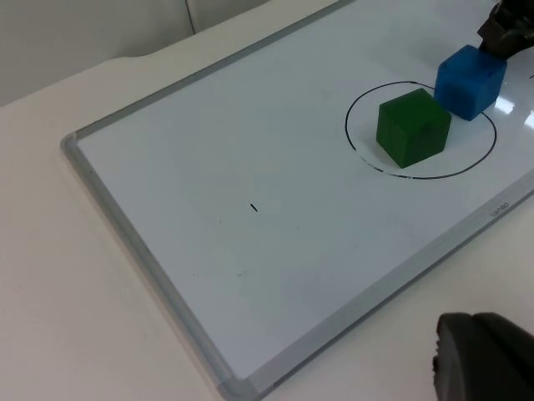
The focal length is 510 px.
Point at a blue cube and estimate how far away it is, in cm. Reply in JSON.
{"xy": [471, 74], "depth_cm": 51.6}
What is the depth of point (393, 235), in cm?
46.6
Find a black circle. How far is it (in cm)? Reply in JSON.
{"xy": [453, 175], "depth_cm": 50.4}
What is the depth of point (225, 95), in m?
0.628
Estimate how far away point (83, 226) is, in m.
0.519
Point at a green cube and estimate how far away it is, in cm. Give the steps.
Pixel: (414, 124)
Edges: (378, 142), (448, 112)
Span in pixels = √((448 - 378)² + (142 - 112)²) = 76 px
Physical span ≈ 7.3 cm
Depth = focal length × physical span / span in pixels = 510 × 7.3 / 76 = 49.0 cm
